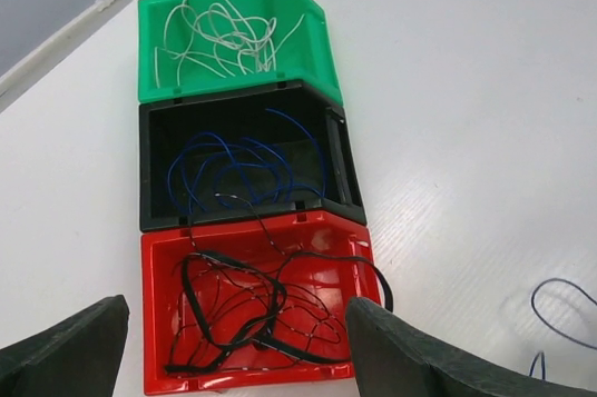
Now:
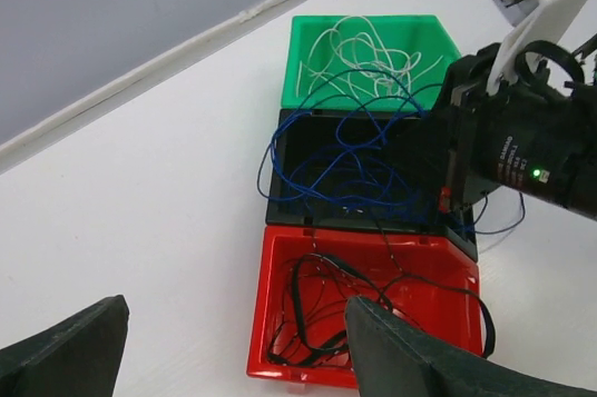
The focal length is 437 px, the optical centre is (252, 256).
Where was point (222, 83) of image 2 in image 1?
[88, 83]
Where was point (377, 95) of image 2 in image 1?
[244, 68]
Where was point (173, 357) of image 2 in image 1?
hidden
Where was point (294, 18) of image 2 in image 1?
[140, 0]
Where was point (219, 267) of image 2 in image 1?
[117, 280]
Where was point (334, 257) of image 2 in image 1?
[217, 252]
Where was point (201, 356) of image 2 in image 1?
hidden
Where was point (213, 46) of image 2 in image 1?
[74, 42]
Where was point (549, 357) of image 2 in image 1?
[450, 303]
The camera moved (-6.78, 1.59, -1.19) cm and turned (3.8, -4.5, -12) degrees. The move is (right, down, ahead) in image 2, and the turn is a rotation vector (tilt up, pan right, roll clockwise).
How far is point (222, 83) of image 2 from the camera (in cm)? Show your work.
Match in image 1: (88, 83)
Lens distortion: small
Without the rotation = (88, 83) rotated by (-3.8, 4.5, 12) degrees = (164, 94)
Parallax in x = 164 − 222 = -58 px
Pixels from centre = 164 − 252 = -88 px
Depth = (focal length × move right − pixels from centre × move ahead) ÷ parallax = (437 × (-6.78) − (-88) × (-1.19)) ÷ (-58) = (-2962.86 − 104.72) ÷ (-58) = -3067.58 ÷ (-58) = 52.9 cm
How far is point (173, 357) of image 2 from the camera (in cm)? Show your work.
Match in image 1: hidden, so can't triangulate
Depth ≈ 39.8 cm
